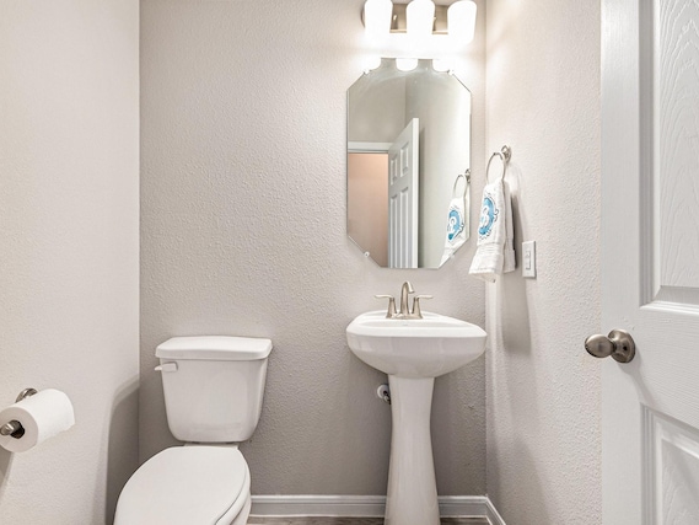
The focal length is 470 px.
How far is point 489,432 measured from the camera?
75.1 inches

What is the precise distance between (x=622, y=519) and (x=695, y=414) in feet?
0.98

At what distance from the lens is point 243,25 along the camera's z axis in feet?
6.33

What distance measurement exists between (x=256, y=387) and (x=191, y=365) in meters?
0.25

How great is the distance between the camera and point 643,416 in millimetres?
786

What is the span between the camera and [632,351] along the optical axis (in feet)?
2.63

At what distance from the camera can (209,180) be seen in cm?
192

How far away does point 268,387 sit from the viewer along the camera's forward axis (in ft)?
6.27

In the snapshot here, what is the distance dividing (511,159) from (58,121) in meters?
1.44

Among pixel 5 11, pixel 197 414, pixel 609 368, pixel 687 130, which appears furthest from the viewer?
pixel 197 414

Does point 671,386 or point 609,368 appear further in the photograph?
point 609,368

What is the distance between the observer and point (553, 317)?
1.35m

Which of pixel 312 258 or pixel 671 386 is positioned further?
pixel 312 258

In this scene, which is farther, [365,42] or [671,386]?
[365,42]

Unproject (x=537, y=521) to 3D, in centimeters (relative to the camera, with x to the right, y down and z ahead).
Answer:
(57, 79, 144)

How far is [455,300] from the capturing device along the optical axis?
77.1 inches

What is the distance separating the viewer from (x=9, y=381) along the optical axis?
44.3 inches

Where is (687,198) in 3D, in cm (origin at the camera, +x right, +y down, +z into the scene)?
(50, -9, 70)

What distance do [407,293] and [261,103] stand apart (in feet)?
3.20

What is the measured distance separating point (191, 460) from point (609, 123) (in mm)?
1425

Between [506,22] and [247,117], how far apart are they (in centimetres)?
106

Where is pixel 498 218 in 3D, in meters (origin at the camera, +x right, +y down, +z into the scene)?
(0.50, -0.15, 1.59)

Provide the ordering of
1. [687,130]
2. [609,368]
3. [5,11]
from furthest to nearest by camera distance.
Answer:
[5,11] > [609,368] > [687,130]
